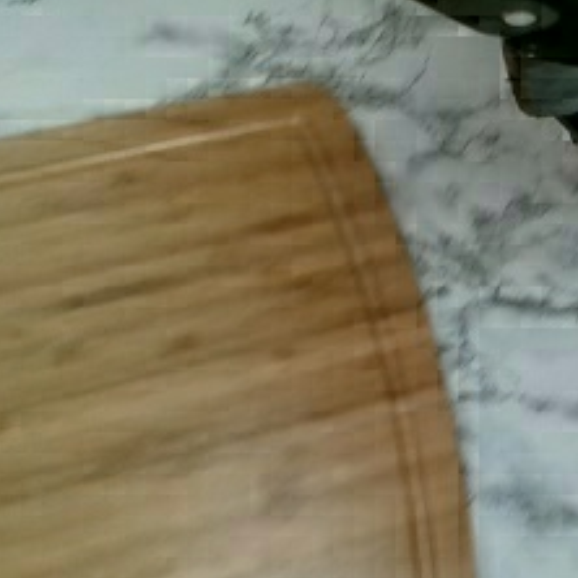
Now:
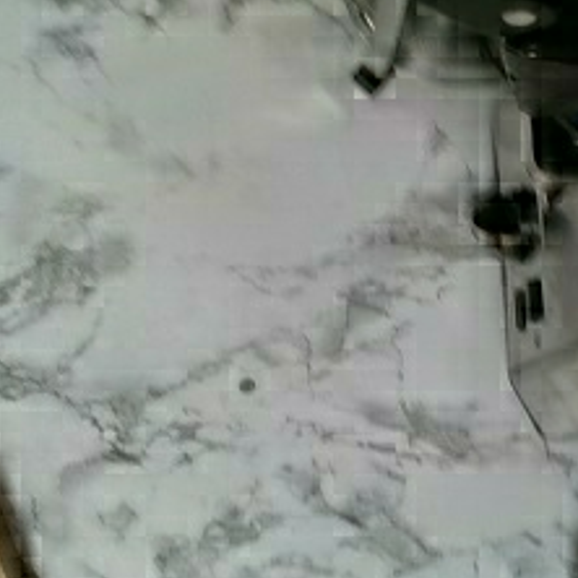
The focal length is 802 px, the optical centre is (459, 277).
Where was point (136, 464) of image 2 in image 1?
[457, 159]
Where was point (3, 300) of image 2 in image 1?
[362, 43]
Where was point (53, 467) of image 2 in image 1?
[403, 155]
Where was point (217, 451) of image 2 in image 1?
[511, 153]
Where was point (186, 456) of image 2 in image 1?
[490, 156]
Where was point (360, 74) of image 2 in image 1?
out of view
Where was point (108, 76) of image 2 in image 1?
out of view
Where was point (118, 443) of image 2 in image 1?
[444, 144]
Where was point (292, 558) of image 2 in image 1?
[567, 232]
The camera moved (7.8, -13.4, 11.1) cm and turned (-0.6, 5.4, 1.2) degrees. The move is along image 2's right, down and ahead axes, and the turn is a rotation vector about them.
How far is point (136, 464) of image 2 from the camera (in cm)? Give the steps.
Same point in image 1: (457, 159)
Lens distortion: small
With the camera's turn undone = (457, 159) rotated by (0.6, -5.4, -1.2) degrees = (379, 151)
Disparity in y = 151 − 464 = -313 px
Pixels from centre = 151 − 277 = -126 px
Depth = (focal length × move down − pixels from centre × move ahead) / disparity = (802 × (-13.4) − (-126) × 11.1) / (-313) = (-10746.8 − (-1398.6)) / (-313) = -9348.2 / (-313) = 29.9 cm
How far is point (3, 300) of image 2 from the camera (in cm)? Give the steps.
Same point in image 1: (362, 43)
Lens distortion: small
With the camera's turn undone = (362, 43) rotated by (0.6, -5.4, -1.2) degrees = (279, 33)
Disparity in x = 279 − 3 = 276 px
Pixels from centre = 279 − 459 = -180 px
Depth = (focal length × move right − pixels from centre × move ahead) / disparity = (802 × 7.8 − (-180) × 11.1) / 276 = (6255.6 − (-1998)) / 276 = 8253.6 / 276 = 29.9 cm
